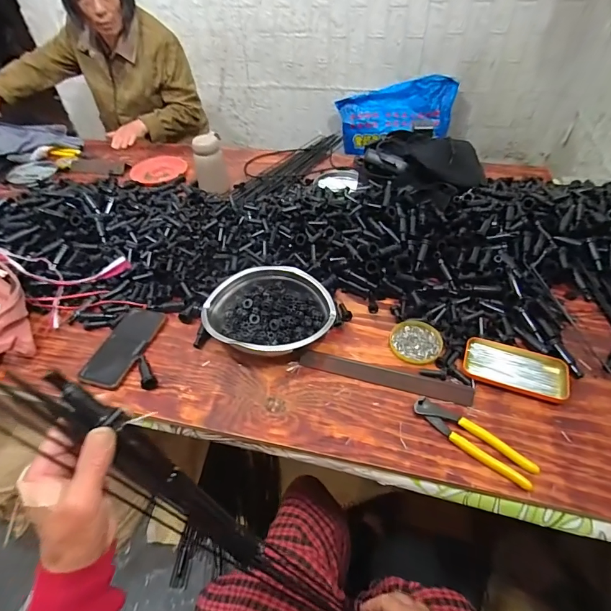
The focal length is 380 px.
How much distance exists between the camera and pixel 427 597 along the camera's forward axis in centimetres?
54.0

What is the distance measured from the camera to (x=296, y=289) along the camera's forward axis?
710mm

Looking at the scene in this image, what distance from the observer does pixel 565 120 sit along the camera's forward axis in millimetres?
1788

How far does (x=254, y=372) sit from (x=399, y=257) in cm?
34.4

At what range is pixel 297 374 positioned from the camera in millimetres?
621

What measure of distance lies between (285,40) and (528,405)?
1.970 meters

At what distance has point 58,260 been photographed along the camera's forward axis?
824 mm

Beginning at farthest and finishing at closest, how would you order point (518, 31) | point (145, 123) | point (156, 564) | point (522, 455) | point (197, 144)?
point (518, 31) > point (145, 123) > point (156, 564) > point (197, 144) > point (522, 455)

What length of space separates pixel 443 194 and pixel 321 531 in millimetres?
675

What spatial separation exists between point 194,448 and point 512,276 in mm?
1103

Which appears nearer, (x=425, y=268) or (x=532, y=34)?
(x=425, y=268)

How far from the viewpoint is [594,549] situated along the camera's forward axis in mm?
968

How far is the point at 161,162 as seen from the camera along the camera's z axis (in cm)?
122.3

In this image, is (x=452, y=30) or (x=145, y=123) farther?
(x=452, y=30)

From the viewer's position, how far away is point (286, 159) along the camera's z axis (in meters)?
1.207

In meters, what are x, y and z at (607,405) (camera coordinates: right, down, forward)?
(0.437, 0.145, 0.555)

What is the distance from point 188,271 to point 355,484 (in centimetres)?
84.0

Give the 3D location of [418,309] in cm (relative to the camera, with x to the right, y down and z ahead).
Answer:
(20.0, 0.7, 68.0)

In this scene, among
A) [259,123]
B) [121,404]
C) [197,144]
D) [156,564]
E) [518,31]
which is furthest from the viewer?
[259,123]

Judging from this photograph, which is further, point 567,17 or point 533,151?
point 533,151

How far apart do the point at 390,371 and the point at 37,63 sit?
1.882 metres

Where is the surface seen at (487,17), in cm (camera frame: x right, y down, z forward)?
(74.9, -118.9, 158.2)

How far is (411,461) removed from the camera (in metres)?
0.517
